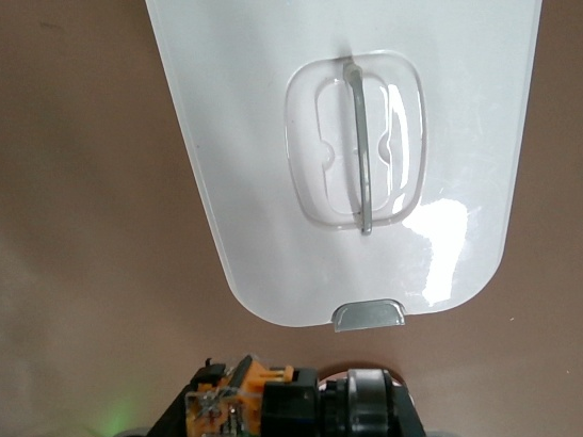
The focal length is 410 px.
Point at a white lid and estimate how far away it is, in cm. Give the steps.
Pixel: (349, 108)
Edges: (191, 163), (517, 163)
Apparent span = 517 - 191 = 326 px
True span ≈ 23.6 cm
Depth = focal length × true span / apparent span = 410 × 23.6 / 326 = 29.7 cm
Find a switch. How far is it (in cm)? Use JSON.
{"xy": [286, 432], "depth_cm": 12.1}
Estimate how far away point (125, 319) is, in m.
0.562
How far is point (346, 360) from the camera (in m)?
0.619
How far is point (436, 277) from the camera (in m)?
0.353
